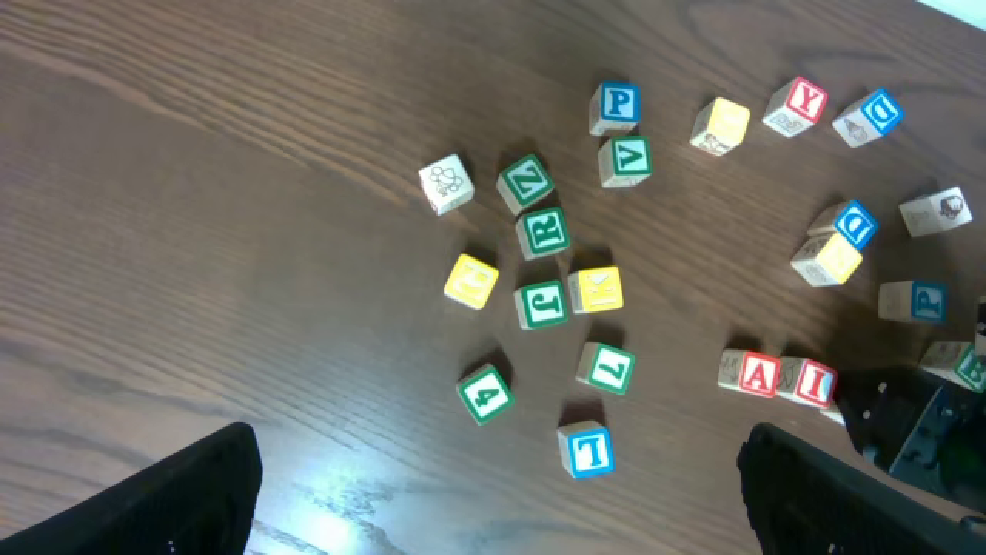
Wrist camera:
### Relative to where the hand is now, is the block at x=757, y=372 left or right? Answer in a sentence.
To reach the block at x=757, y=372, the hand has to go right.

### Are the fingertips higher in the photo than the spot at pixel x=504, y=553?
Yes.

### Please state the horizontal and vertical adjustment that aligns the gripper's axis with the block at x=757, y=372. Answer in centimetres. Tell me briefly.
It's 19.3 centimetres right and 15.3 centimetres down.

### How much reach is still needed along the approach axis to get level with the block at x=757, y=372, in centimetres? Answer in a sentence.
The forward distance from the fingertips along the tool axis to the block at x=757, y=372 is 22.9 centimetres.

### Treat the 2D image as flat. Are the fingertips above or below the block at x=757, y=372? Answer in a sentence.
The fingertips appear below the block at x=757, y=372 in the 2D image.

